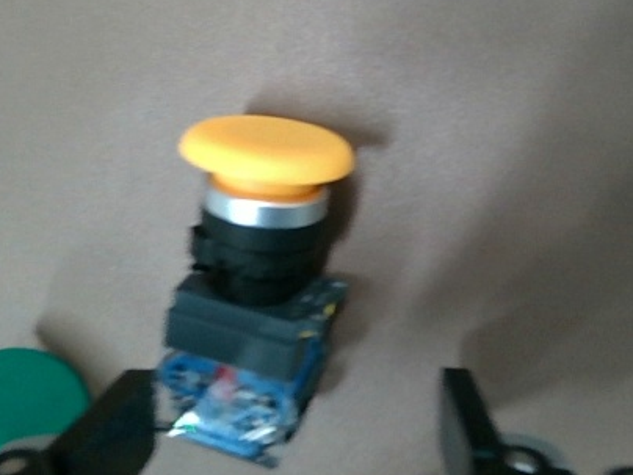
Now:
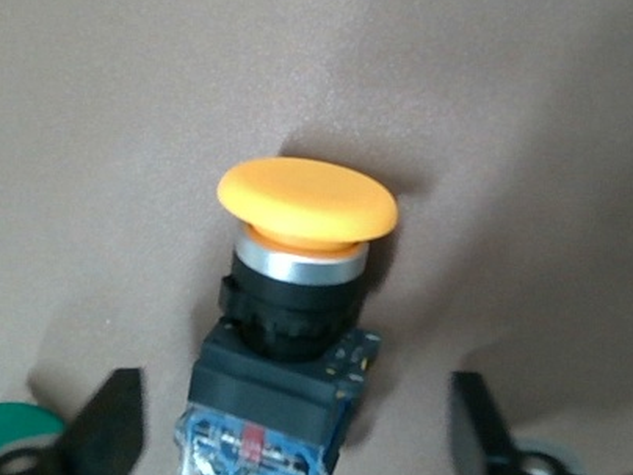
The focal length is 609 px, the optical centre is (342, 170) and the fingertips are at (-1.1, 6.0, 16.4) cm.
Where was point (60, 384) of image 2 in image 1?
[66, 331]
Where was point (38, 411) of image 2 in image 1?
[46, 357]
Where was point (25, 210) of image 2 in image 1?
[29, 162]
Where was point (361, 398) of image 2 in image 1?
[329, 342]
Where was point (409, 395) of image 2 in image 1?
[382, 345]
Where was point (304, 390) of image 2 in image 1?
[271, 331]
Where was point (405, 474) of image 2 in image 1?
[376, 419]
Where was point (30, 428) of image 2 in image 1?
[40, 371]
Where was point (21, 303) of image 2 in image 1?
[28, 252]
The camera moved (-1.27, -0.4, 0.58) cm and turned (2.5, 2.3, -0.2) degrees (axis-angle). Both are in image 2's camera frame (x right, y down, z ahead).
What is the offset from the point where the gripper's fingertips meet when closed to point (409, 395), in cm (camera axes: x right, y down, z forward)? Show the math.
Same point in image 1: (382, 345)
Lens distortion: small
Corrected for the turn = (382, 345) rotated by (-2.5, -2.3, 0.2) degrees = (357, 374)
Parallax in x = 357 - 409 = -52 px
Pixels from centre = 357 - 342 = 15 px
Depth = (focal length · move right - pixels from centre · move ahead) / parallax = (609 · (-1.27) - 15 · 0.58) / (-52) = (-773.43 - 8.7) / (-52) = -782.13 / (-52) = 15.0 cm
Right of the camera = (x - centre x) · depth / focal length = (409 - 342) · 15.0 / 609 = 1.7 cm
Down from the camera = (y - centre y) · depth / focal length = (395 - 170) · 15.0 / 609 = 5.5 cm
Offset = (right, down, depth) - fingertips = (1.7, 5.5, 15.0) - (-1.1, 6.0, 16.4) = (2.8, -0.5, -1.4) cm
Between the fingers? maybe
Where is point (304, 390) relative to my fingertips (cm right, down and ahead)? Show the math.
Same point in image 1: (271, 331)
Lens distortion: small
Corrected for the turn = (271, 331) rotated by (-2.5, -2.3, 0.2) degrees = (244, 360)
Parallax in x = 244 - 304 = -60 px
Pixels from centre = 244 - 342 = -98 px
Depth = (focal length · move right - pixels from centre · move ahead) / parallax = (609 · (-1.27) - (-98) · 0.58) / (-60) = (-773.43 - (-56.84)) / (-60) = -716.59 / (-60) = 11.9 cm
Right of the camera = (x - centre x) · depth / focal length = (304 - 342) · 11.9 / 609 = -0.7 cm
Down from the camera = (y - centre y) · depth / focal length = (390 - 170) · 11.9 / 609 = 4.3 cm
Offset = (right, down, depth) - fingertips = (-0.7, 4.3, 11.9) - (-1.1, 6.0, 16.4) = (0.4, -1.7, -4.5) cm
Between the fingers? no
